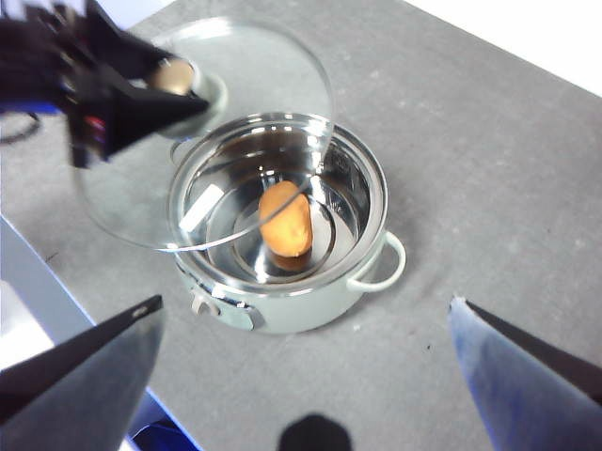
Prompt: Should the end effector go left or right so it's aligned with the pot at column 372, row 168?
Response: right

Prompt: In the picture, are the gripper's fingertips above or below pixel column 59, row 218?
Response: below

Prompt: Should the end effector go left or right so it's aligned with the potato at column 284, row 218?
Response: left

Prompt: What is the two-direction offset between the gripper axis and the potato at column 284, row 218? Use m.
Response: 0.026 to the left; 0.092 down

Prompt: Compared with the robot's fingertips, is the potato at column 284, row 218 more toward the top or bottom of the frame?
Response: top

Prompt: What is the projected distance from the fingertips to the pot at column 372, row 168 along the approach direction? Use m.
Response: 0.344

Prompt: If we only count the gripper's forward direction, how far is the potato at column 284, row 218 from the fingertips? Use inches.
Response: 12.8

